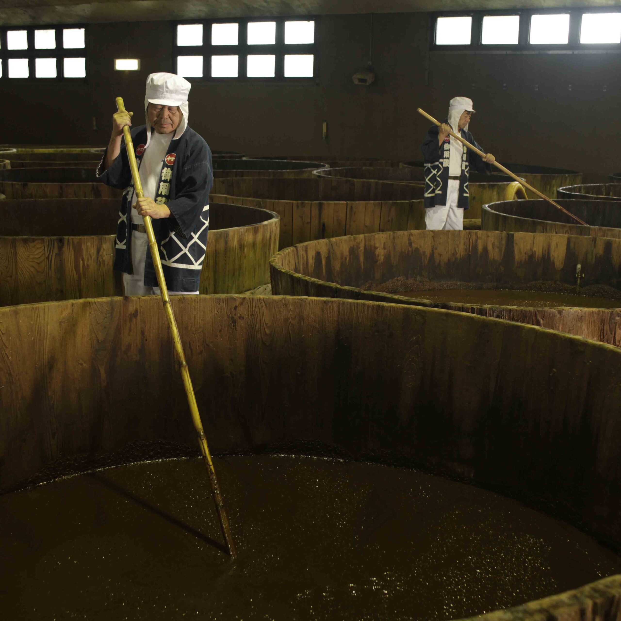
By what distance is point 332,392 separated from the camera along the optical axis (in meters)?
2.56

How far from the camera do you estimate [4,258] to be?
128 inches

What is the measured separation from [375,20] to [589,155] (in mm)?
4315

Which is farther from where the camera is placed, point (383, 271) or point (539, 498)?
point (383, 271)

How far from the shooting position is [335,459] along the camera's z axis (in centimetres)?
259

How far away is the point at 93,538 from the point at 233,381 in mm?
720

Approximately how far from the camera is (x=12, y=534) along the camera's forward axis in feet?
6.93

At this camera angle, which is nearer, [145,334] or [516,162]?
[145,334]

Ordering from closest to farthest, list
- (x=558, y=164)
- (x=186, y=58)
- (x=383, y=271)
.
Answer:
(x=383, y=271) < (x=558, y=164) < (x=186, y=58)

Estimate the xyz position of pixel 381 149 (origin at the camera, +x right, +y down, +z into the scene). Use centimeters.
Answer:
(125, -286, 1291)

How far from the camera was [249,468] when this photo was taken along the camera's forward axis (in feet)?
8.23

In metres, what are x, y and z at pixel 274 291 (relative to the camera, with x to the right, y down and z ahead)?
(-0.16, -0.08, 3.24)

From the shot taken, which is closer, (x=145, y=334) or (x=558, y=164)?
(x=145, y=334)

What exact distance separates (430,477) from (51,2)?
13.6 metres

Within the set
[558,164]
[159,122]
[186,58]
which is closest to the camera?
[159,122]

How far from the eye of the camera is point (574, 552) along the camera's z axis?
2090 mm

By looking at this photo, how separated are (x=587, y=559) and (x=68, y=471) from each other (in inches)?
65.6

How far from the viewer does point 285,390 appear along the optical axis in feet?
8.47

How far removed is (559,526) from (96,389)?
155cm

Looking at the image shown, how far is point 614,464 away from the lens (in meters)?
2.05

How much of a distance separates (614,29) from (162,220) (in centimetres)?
1002

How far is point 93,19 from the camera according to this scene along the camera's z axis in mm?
14727

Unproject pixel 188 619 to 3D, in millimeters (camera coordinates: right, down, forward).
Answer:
(-297, 752, 1777)
